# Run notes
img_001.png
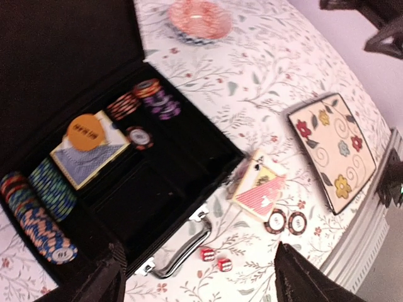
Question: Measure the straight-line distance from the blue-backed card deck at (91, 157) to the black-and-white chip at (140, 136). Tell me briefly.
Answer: 0.069 m

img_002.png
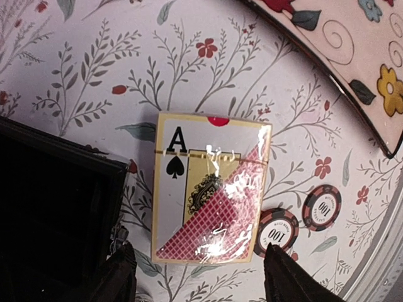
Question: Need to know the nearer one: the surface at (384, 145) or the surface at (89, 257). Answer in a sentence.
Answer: That would be the surface at (89, 257).

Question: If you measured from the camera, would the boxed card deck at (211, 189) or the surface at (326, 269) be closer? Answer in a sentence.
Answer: The boxed card deck at (211, 189) is closest.

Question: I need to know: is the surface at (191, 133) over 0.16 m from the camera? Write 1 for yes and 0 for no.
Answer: 0

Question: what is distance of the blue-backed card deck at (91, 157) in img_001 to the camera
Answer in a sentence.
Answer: It's 0.243 m away.

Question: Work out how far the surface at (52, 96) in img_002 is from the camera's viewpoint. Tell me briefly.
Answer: 0.120 m, roughly.

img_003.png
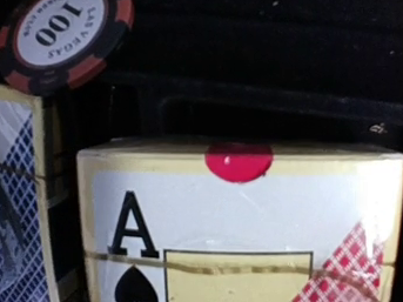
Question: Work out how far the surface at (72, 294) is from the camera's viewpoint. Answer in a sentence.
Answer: Its depth is about 0.114 m.

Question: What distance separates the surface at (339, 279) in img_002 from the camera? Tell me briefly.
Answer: 0.164 m from the camera.

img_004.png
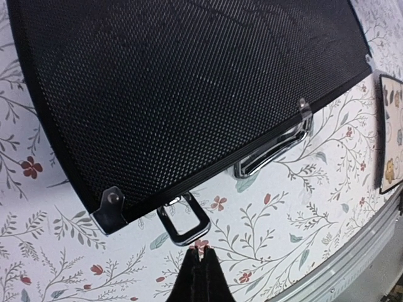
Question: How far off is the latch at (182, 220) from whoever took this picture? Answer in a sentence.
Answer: The latch at (182, 220) sits about 0.179 m away.

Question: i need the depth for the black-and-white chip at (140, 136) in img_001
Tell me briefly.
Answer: About 0.275 m.

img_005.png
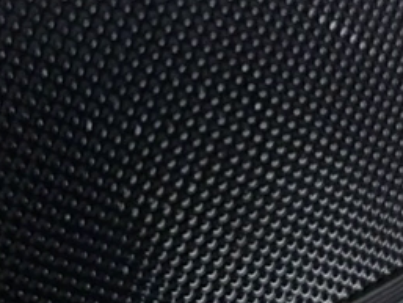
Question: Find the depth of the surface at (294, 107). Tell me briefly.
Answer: Depth: 0.080 m.

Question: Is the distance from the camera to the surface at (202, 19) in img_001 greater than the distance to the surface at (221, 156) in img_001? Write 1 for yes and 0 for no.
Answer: 1

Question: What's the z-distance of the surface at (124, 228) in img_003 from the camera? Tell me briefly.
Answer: Approximately 0.078 m.

